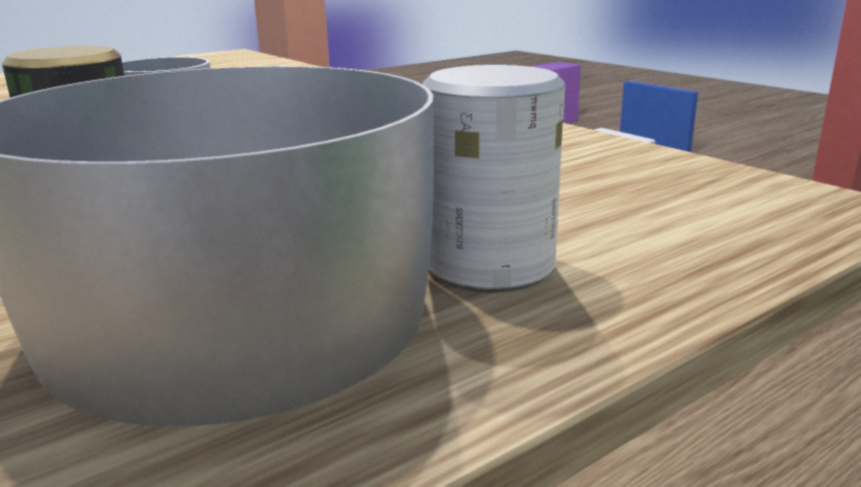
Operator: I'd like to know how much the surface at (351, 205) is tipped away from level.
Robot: about 89°
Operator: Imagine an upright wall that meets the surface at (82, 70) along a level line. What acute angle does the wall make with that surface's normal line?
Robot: about 90°
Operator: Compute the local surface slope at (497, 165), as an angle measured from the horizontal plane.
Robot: about 90°
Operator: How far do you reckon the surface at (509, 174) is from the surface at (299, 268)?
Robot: about 135 millimeters
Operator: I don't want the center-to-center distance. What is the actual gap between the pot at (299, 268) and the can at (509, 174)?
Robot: about 4 millimeters
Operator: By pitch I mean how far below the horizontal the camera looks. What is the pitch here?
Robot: about 22°
